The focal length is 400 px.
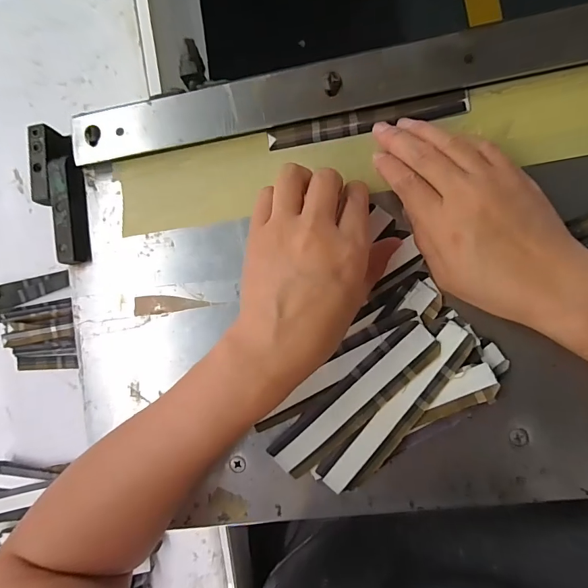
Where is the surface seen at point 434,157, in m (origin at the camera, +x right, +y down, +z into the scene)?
(0.087, -0.085, 0.247)

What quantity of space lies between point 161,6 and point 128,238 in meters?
0.32

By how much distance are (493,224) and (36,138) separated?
13.43 inches

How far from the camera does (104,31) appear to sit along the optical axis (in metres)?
0.45

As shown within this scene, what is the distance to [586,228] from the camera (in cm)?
26.2

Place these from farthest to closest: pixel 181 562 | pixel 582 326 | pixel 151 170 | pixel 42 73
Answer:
pixel 42 73
pixel 181 562
pixel 151 170
pixel 582 326

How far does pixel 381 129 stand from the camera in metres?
0.28

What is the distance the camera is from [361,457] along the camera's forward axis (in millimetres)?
274

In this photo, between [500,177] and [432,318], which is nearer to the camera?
[500,177]

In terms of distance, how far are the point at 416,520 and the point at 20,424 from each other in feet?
1.51

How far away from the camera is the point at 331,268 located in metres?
0.22

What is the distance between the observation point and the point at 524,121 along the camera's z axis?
274mm

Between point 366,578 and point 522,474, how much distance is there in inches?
5.15

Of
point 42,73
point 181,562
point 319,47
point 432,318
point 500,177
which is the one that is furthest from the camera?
point 319,47

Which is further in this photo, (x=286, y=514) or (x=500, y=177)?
(x=286, y=514)

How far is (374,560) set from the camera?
0.968ft

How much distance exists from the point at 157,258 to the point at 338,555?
267mm

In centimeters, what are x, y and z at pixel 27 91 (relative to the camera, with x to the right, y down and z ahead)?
(-30.4, -23.2, 47.3)

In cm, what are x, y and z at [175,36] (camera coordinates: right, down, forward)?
(-14.2, -31.2, 49.5)

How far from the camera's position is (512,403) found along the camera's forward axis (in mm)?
269

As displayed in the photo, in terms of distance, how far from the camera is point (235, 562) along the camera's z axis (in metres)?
0.42

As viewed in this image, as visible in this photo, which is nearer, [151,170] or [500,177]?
[500,177]

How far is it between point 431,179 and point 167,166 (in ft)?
0.63
